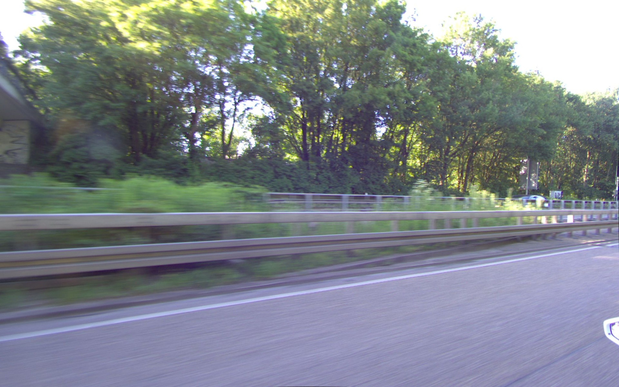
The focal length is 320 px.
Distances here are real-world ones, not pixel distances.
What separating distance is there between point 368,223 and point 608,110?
71.9 metres

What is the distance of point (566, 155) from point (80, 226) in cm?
6997

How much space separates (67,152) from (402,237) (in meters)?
20.4

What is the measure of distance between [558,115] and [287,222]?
168 feet

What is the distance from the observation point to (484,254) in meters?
8.33

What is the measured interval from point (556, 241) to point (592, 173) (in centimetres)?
7571

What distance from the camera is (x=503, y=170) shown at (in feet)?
167

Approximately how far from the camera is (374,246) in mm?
7510

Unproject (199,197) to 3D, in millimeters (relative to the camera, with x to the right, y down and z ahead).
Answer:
(-2185, 31, 6177)

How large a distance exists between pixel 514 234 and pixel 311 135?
89.3 feet

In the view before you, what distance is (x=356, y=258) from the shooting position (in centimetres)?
664

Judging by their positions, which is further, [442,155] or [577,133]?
[577,133]

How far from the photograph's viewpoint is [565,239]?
36.4 ft

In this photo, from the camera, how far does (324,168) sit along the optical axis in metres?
27.8

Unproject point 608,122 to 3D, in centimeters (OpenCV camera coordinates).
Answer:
(5072, -1205, 5422)

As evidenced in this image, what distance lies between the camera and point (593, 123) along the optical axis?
5404 centimetres

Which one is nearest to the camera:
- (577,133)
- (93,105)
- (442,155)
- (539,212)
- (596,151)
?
(539,212)

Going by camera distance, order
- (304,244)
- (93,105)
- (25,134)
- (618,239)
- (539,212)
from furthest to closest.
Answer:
(25,134) → (93,105) → (618,239) → (539,212) → (304,244)

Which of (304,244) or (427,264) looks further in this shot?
(427,264)

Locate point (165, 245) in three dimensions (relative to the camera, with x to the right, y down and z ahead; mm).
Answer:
(-2147, 698, 4642)

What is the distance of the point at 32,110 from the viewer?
799 inches

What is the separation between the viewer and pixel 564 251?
9.21m

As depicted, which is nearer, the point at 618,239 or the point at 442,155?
the point at 618,239
